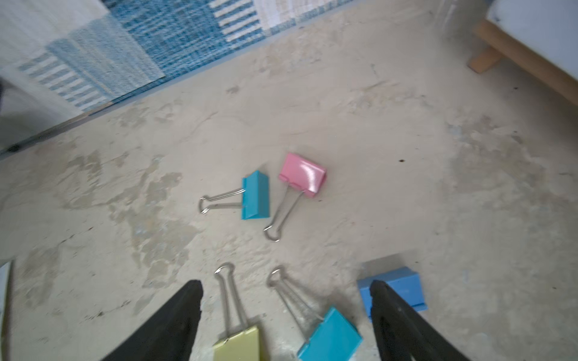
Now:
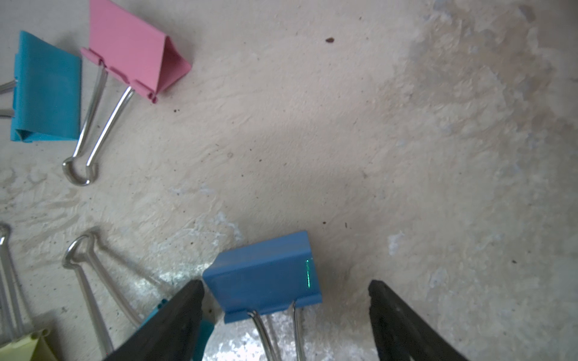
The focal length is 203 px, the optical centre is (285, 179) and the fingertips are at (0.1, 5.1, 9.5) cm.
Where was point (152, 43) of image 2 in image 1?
[316, 170]
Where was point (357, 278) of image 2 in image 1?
[444, 297]
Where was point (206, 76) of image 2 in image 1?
[335, 182]
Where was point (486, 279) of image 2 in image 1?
[538, 300]
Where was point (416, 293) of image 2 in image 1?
[488, 308]
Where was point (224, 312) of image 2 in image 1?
[365, 317]
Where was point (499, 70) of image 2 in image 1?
[509, 171]
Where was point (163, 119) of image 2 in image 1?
[314, 205]
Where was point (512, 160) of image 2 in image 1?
[533, 222]
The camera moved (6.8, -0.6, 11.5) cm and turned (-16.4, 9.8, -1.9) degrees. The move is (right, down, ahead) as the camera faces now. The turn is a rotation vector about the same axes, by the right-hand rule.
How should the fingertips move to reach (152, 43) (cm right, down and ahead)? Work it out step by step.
In image 1: (316, 170)
Lens distortion: small
With the camera's turn undone = (316, 170) rotated by (16.4, -9.8, 1.9) degrees = (283, 110)
Shift in x = 283 - 152 = 131 px
Pixels from centre = 283 - 285 = -2 px
Depth = (focal length · move right - pixels from centre · move ahead) / shift = (203 · 6.8 - (-2) · 11.5) / 131 = (1380.4 - (-23)) / 131 = 1403.4 / 131 = 10.7 cm
Right of the camera ≈ -7.0 cm
Down from the camera ≈ -6.7 cm
Offset = (right, down, depth) - fingertips = (-7.0, -6.7, 10.7) - (0.1, 5.1, 9.5) = (-7.1, -11.8, 1.2) cm
Between the fingers? no
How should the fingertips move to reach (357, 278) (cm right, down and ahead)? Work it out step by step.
In image 1: (444, 297)
Lens distortion: small, but non-square pixels can throw off triangulation
Depth by eye ≈ 11.2 cm
Right of the camera ≈ 4.0 cm
Down from the camera ≈ 5.1 cm
Offset = (right, down, depth) - fingertips = (4.0, 5.1, 11.2) - (0.1, 5.1, 9.5) = (3.9, 0.0, 1.7) cm
Between the fingers? no
